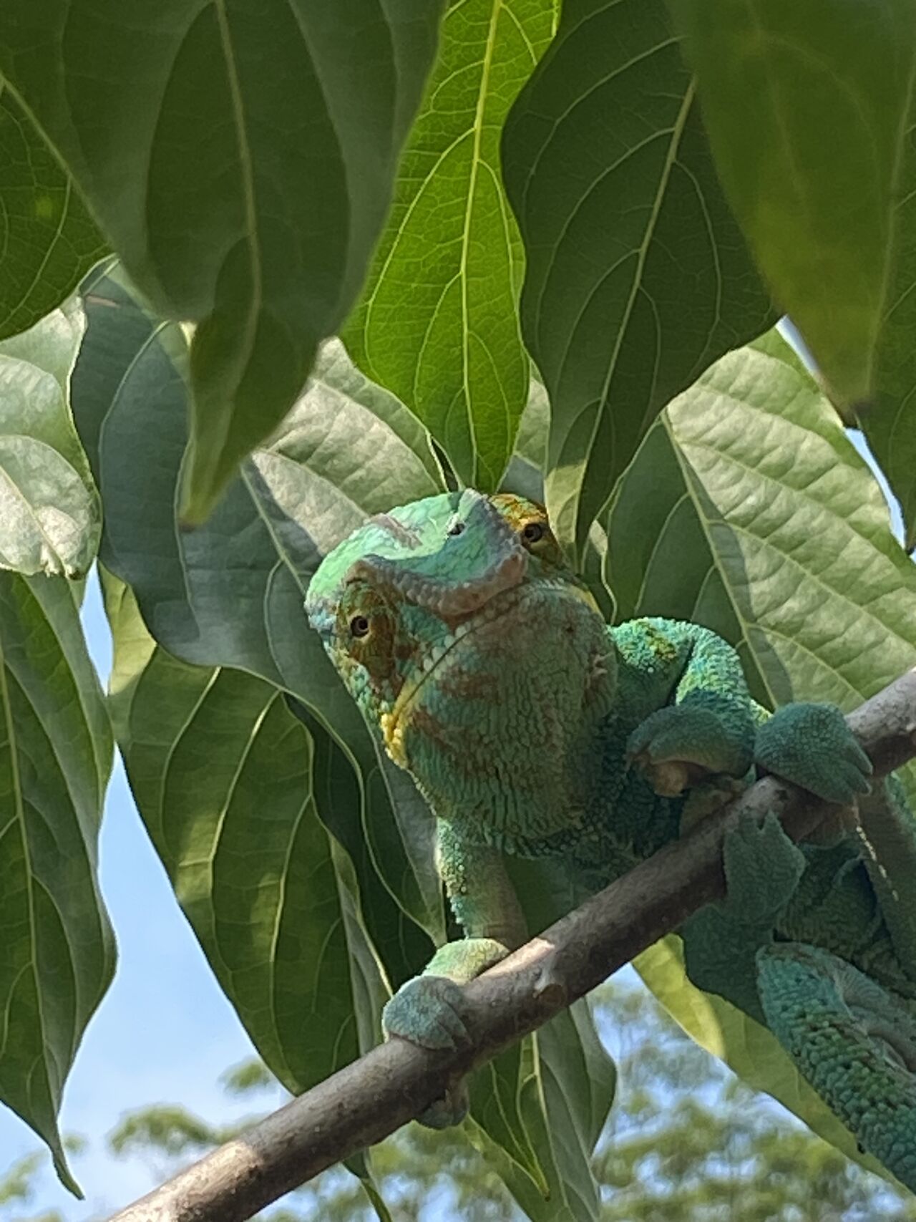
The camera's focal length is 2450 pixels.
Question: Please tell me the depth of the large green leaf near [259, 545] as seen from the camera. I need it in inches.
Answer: 17.1

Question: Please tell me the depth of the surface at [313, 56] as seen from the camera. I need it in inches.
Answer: 9.6

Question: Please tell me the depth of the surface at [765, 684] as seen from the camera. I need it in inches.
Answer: 17.6

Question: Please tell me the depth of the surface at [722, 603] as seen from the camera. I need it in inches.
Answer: 18.0

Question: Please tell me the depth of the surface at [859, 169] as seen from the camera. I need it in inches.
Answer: 8.9

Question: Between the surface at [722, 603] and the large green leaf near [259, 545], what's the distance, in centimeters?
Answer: 8.8

